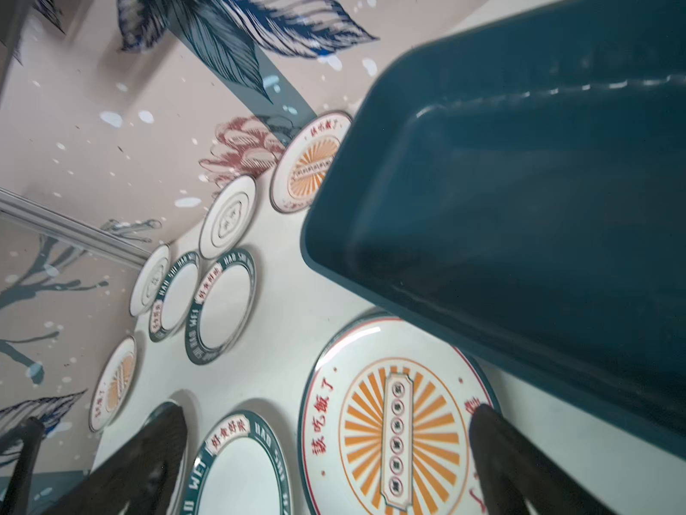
Relative to where the gripper currently aims, the dark teal plastic bin at [525, 210] lies 16.3 cm right and 1.1 cm up.
To line up with the green-rimmed plate at [222, 301], the gripper must shift left.
Projected onto the approach axis, the distance from the fingertips to the dark teal plastic bin at [525, 210] comes to 16.2 cm.
